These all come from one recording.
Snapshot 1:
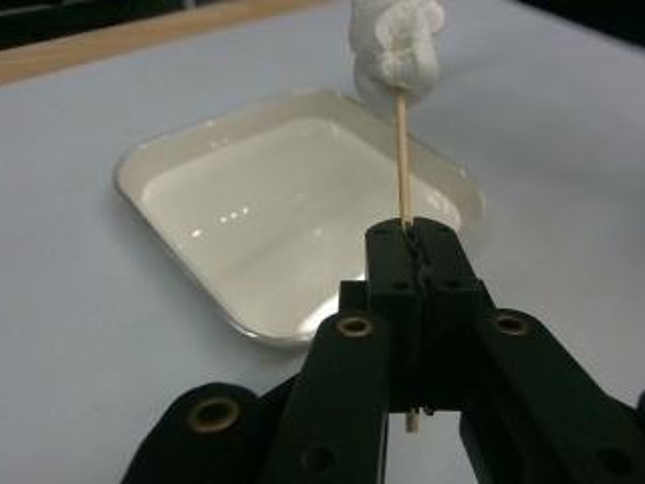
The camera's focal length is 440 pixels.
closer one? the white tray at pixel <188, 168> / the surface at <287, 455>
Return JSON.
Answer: {"value": "surface at <287, 455>"}
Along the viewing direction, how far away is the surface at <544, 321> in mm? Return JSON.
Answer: {"value_mm": 197}
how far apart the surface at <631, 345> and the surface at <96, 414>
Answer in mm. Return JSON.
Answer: {"value_mm": 228}
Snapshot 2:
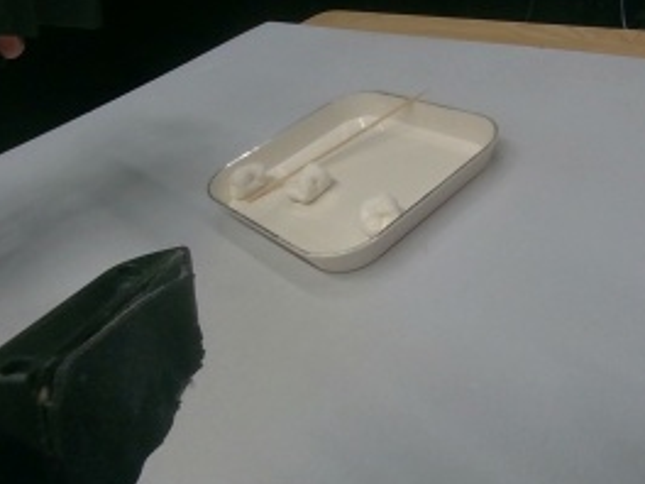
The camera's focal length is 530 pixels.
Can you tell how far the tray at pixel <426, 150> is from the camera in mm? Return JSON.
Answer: {"value_mm": 347}
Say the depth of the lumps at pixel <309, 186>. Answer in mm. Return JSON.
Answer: {"value_mm": 339}
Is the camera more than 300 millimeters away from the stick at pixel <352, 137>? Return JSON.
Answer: {"value": true}
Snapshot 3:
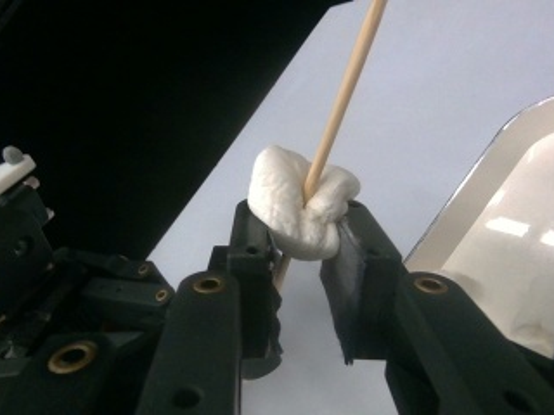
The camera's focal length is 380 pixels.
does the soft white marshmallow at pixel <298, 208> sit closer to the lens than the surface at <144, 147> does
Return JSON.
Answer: {"value": true}
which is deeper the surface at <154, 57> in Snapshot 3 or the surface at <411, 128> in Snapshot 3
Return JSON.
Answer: {"value": "surface at <154, 57> in Snapshot 3"}
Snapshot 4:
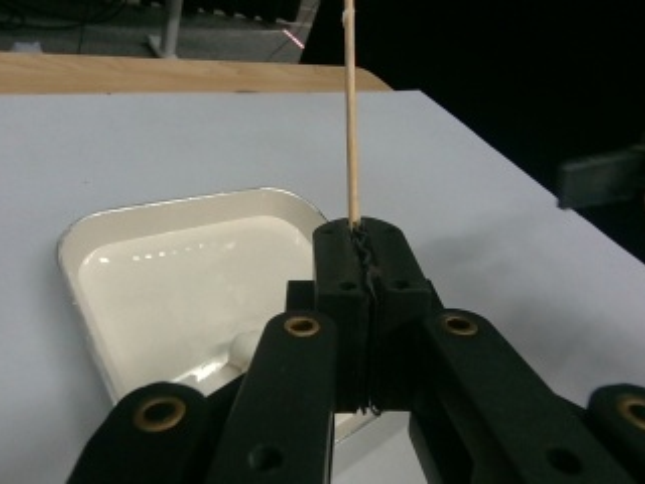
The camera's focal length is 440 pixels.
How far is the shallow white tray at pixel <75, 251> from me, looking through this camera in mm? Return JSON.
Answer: {"value_mm": 205}
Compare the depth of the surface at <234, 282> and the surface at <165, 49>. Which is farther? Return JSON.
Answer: {"value": "surface at <165, 49>"}
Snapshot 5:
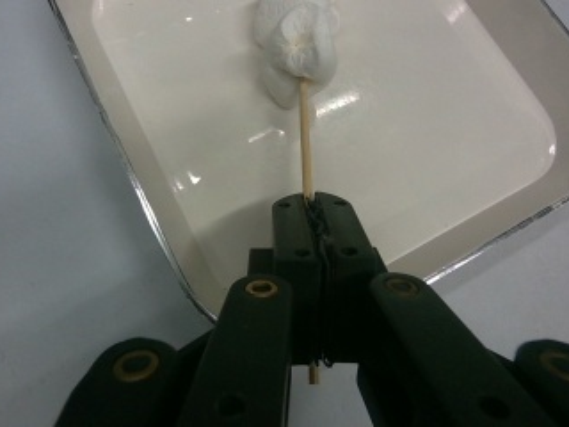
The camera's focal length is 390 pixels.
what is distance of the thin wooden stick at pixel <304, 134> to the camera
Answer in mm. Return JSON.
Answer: {"value_mm": 113}
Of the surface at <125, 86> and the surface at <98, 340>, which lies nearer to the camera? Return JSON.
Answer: {"value": "surface at <98, 340>"}
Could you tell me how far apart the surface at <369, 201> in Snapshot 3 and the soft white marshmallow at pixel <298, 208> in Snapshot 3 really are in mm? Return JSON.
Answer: {"value_mm": 179}
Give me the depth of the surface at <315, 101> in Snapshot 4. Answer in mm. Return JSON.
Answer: {"value_mm": 444}
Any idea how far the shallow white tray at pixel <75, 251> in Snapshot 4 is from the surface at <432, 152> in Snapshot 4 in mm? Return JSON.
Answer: {"value_mm": 361}
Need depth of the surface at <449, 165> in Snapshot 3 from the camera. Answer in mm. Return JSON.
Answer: {"value_mm": 235}
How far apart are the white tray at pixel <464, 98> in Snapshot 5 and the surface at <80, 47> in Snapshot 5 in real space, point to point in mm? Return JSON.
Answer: {"value_mm": 135}
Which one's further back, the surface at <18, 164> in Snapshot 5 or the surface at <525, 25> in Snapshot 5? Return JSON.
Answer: {"value": "surface at <525, 25> in Snapshot 5"}
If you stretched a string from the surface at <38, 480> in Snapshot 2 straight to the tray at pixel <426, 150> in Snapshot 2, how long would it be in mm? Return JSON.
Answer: {"value_mm": 314}
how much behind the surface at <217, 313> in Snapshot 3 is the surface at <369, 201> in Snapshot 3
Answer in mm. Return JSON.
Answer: {"value_mm": 202}
